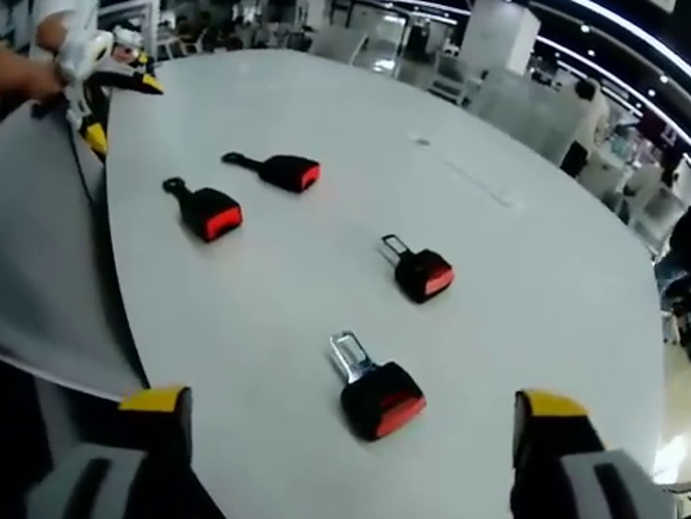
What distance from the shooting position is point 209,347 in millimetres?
211

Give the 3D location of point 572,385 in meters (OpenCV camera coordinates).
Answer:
(0.256, 0.139, 0.238)

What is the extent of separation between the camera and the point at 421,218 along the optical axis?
0.393 m

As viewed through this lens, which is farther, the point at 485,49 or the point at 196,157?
the point at 485,49

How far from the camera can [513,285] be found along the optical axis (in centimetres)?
33.3

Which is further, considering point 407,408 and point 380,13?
point 380,13

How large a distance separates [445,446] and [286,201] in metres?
0.320

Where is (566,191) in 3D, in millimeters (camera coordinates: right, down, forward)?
(660, -205, 686)

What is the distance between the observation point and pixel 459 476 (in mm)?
169

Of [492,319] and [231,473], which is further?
[492,319]

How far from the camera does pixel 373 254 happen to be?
323 millimetres

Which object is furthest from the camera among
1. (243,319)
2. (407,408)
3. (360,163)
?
(360,163)

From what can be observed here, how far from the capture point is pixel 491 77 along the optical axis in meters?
0.983

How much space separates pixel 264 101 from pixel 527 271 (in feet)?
2.280

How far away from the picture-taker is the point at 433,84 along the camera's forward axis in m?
3.067

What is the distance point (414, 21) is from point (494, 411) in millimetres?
5116

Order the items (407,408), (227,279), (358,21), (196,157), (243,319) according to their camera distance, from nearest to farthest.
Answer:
1. (407,408)
2. (243,319)
3. (227,279)
4. (196,157)
5. (358,21)

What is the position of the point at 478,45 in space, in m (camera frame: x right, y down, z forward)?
(2.056, -3.285, 3.334)

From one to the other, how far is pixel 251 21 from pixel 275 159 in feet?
16.419

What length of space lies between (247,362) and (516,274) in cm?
34.2

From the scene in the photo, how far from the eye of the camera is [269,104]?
2.145ft

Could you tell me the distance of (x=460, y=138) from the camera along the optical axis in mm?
731

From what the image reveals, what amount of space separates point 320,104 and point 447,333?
2.201ft
